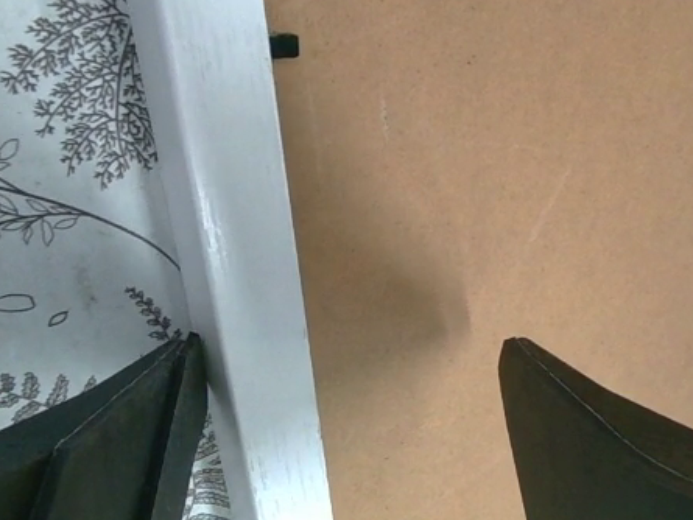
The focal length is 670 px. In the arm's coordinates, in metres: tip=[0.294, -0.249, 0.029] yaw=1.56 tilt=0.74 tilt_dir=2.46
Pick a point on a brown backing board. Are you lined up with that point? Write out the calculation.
Brown backing board: pixel (640, 89)
Spot straight below the gripper: (333, 331)
Offset right in the picture ≈ 0.091 m
Offset up in the picture ≈ 0.053 m
Picture right, in the arm's axes = (cos(yaw), sin(yaw)) = (cos(1.56), sin(1.56)) = (0.011, 1.000)
Picture up, in the arm's axes = (-sin(yaw), cos(yaw)) = (-1.000, 0.011)
Move = offset right × picture right + offset up × picture up = 0.091 × (0.011, 1.000) + 0.053 × (-1.000, 0.011) = (-0.052, 0.092) m
Goal = tip + move = (0.294, -0.249) + (-0.052, 0.092) = (0.242, -0.157) m
Length of the move = √((-0.052)² + 0.092²) = 0.106 m
Lined up (within 0.02 m)? 0.106 ≥ 0.02, so no
